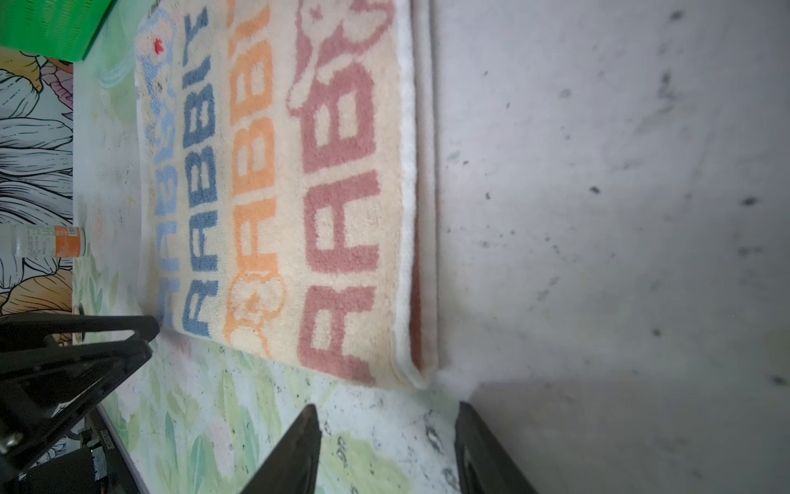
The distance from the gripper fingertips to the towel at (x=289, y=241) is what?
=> 8.3 cm in a straight line.
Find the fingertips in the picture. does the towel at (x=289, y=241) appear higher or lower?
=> The towel at (x=289, y=241) is higher in the picture.
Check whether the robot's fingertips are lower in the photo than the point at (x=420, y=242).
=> Yes.
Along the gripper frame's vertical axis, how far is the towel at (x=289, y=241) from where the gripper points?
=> The gripper should go 3.6 cm up.
